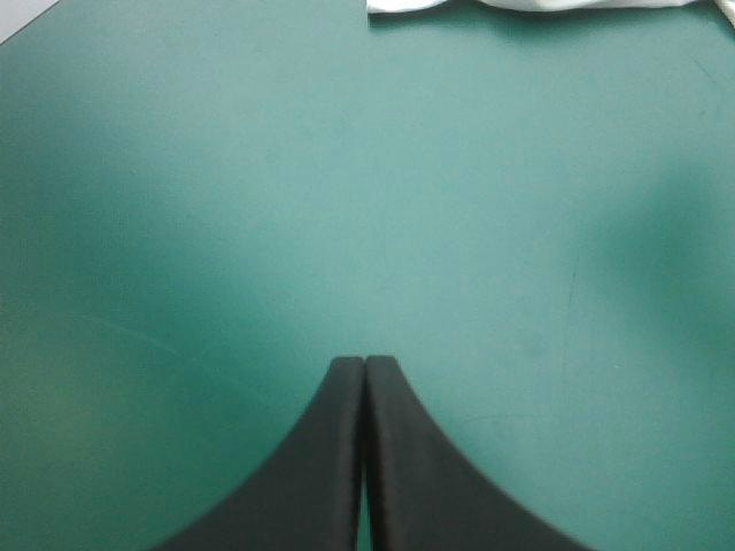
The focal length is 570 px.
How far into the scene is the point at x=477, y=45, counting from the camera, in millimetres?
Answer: 414 mm
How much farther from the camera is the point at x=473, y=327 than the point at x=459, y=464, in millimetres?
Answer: 270 mm
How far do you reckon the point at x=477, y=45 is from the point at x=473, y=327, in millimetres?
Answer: 207 mm
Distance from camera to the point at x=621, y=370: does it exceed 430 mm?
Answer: No
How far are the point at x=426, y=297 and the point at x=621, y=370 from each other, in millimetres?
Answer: 119 mm
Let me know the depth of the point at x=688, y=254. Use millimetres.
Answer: 346 mm
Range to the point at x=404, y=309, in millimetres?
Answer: 357 mm
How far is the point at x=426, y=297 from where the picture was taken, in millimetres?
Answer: 358 mm
